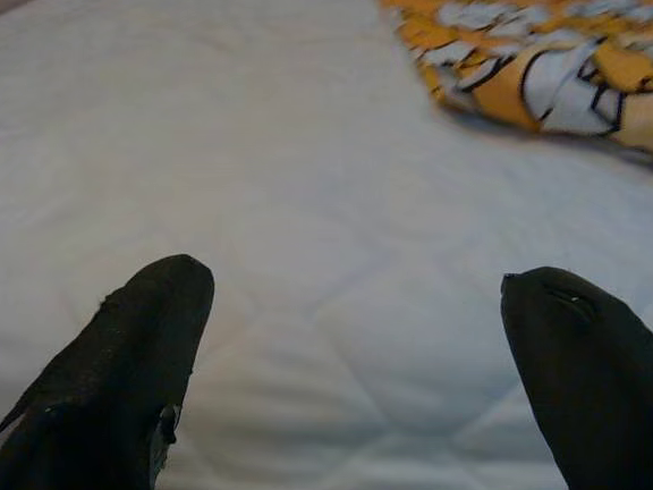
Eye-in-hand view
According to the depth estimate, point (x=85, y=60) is 0.656 m from the camera.
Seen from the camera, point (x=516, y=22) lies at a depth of 0.721 m.
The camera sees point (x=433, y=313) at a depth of 0.310 m.
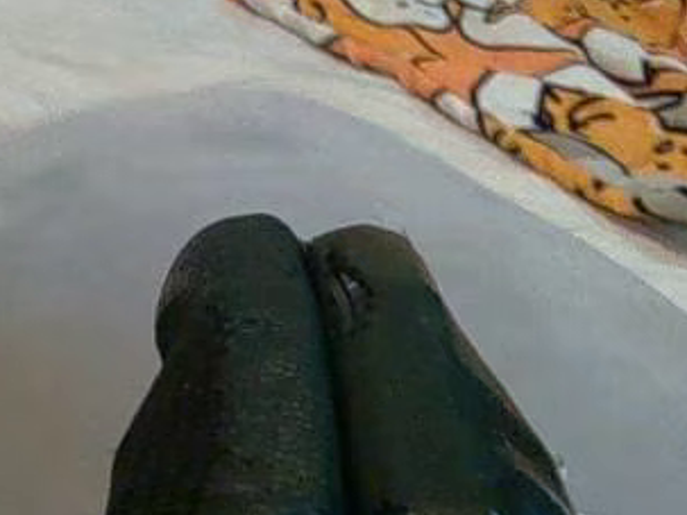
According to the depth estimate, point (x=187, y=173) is 0.247 m from the camera.
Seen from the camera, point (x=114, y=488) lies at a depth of 0.068 m.
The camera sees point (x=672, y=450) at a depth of 0.190 m.
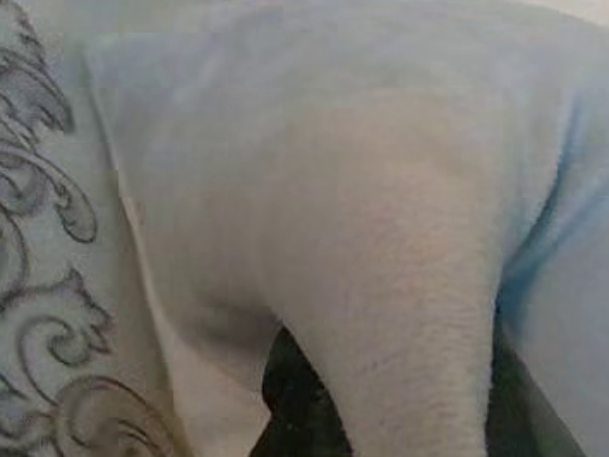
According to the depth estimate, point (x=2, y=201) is 0.148 m from the camera.
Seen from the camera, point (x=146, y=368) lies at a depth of 0.141 m.
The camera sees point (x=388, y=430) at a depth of 0.060 m.
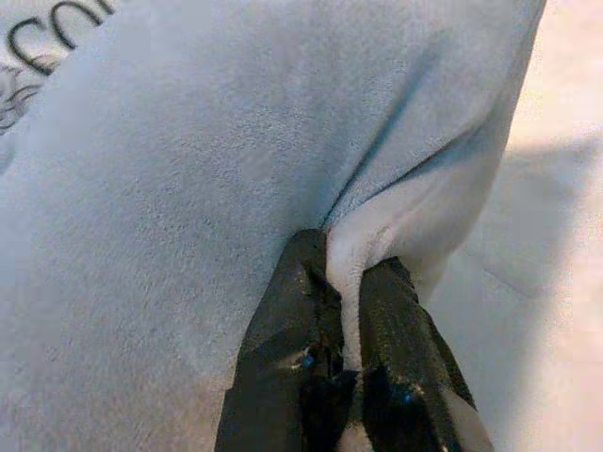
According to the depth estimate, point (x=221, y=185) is 0.087 m from the camera.
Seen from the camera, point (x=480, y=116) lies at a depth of 0.097 m.
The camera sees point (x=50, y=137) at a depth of 0.096 m.
